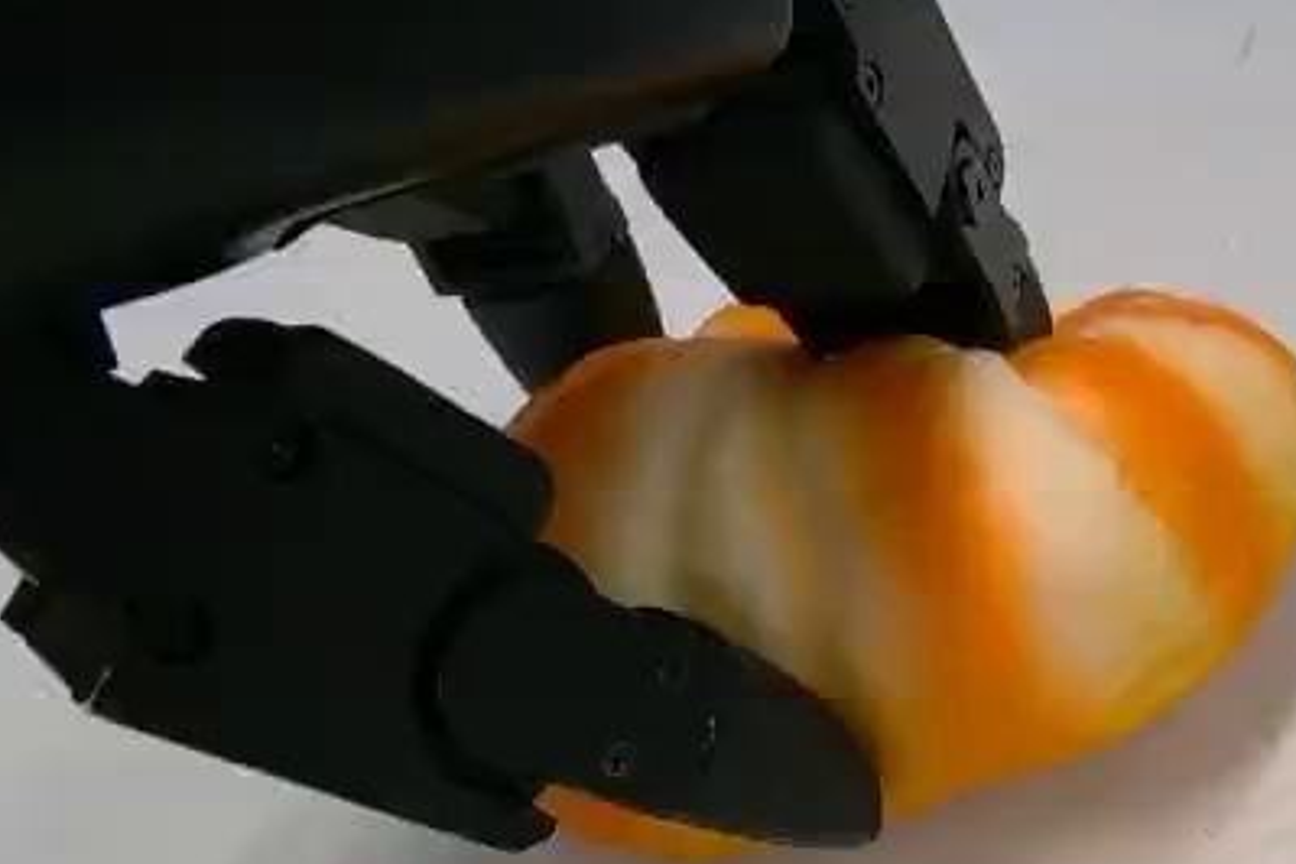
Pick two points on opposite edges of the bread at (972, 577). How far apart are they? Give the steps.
Actual span ≈ 5.0 cm
Edges: (891, 346), (1039, 769)
Apparent span = √((1039 - 891)² + (769 - 346)²) = 448 px
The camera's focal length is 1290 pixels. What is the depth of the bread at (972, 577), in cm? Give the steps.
Distance from the camera = focal length · actual span / apparent span = 1290 · 5.0 / 448 = 14.4 cm
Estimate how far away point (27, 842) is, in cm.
19.6
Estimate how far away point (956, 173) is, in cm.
13.6
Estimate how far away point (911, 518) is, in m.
0.13
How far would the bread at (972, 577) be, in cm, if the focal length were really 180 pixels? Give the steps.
Distance from the camera = focal length · actual span / apparent span = 180 · 5.0 / 448 = 2.0 cm
